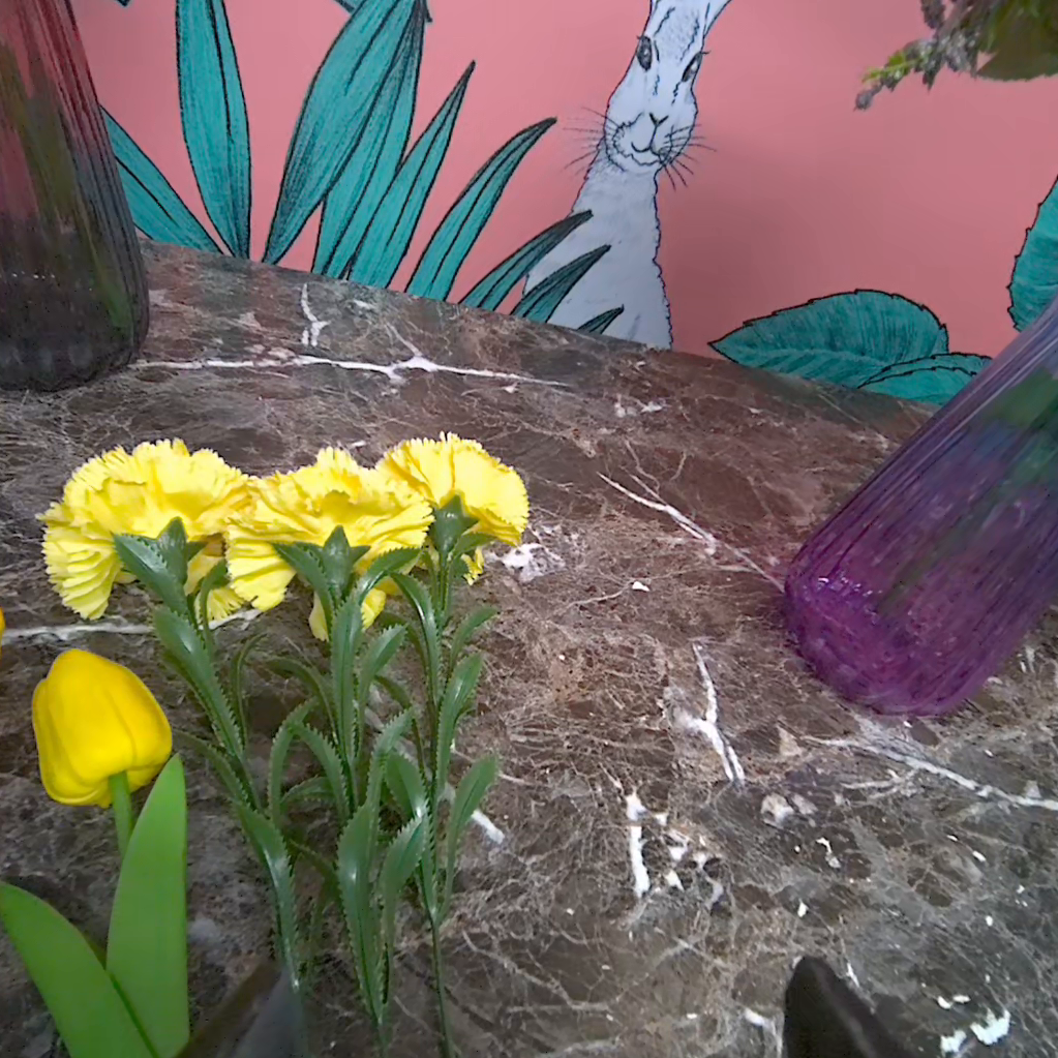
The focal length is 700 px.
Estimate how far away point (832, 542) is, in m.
0.34
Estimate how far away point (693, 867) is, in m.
0.27
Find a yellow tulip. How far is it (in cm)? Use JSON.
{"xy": [100, 721], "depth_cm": 20.4}
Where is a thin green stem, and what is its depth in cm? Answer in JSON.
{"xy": [121, 782], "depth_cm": 20.7}
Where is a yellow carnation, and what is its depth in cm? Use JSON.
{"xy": [328, 497], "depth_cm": 25.1}
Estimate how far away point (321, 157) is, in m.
0.46
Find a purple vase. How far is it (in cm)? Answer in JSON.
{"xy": [941, 562], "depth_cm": 29.9}
